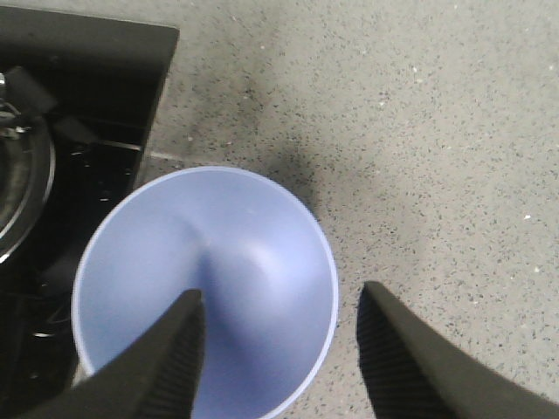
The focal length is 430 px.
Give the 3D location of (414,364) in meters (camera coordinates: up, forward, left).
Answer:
(-0.029, 0.076, -0.023)

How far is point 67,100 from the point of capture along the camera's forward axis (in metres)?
0.356

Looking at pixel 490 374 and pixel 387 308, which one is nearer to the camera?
pixel 490 374

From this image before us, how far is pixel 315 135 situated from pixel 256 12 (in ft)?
0.421

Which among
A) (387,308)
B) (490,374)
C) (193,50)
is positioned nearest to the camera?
(490,374)

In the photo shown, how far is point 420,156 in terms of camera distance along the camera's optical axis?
32.7 cm

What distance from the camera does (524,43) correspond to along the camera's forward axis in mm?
349

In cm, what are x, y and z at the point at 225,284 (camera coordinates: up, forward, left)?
(-5.9, 30.0, 4.0)

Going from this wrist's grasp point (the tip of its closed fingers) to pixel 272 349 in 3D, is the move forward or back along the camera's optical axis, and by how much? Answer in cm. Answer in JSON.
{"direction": "forward", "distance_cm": 14.4}

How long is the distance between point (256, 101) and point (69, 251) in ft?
0.603

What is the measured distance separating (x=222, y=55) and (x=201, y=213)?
5.82 inches

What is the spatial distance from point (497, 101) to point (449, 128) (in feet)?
0.145

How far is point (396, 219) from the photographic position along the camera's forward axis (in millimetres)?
314

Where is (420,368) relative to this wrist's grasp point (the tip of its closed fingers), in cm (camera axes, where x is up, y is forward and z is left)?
(0.3, -4.3, -2.3)

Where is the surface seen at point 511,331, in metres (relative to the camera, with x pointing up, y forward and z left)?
(-0.087, 0.287, -0.152)

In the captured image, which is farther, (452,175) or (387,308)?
(452,175)

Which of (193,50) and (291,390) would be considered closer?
(291,390)

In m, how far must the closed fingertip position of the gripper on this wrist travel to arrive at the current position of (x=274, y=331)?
0.165

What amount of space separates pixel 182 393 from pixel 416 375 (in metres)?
0.048

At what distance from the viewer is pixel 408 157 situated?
0.327m

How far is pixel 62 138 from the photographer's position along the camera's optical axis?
13.65 inches

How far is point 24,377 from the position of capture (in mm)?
295

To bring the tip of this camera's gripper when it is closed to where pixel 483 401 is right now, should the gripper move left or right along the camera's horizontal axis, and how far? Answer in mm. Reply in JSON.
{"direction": "right", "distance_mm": 29}

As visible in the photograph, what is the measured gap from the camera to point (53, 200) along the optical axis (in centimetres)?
33.2

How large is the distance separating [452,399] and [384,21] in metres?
0.355

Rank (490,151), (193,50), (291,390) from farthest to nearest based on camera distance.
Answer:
(193,50)
(490,151)
(291,390)

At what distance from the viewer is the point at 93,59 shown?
36.6 cm
